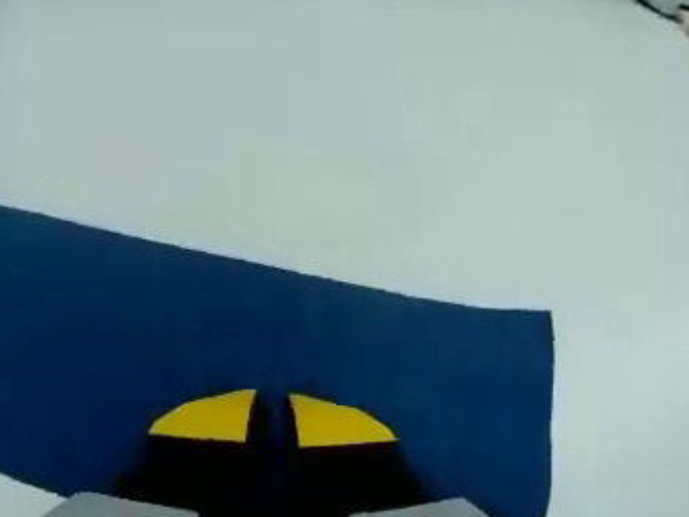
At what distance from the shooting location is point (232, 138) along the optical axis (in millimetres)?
233

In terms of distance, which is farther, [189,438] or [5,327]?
[5,327]

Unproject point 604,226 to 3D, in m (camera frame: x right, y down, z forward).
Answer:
(0.144, -0.012, 0.205)

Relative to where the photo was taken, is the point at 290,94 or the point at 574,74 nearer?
the point at 290,94

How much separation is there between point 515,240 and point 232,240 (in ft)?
0.435

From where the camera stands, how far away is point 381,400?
5.30 inches

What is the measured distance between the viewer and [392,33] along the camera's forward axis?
345 millimetres

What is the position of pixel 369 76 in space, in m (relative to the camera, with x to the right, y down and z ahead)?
(0.022, -0.129, 0.289)

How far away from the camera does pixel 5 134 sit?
0.232 m

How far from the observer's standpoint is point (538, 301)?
6.85 inches

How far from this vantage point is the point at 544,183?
0.223 meters

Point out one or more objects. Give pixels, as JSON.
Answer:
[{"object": "blue sleeve", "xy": [199, 351]}]

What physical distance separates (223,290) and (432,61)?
25.2 cm

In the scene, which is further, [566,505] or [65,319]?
[65,319]

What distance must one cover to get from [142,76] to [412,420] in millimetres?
300

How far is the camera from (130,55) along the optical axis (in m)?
0.309

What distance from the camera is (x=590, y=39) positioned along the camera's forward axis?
0.396 metres

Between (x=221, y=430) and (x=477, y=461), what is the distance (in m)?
0.083
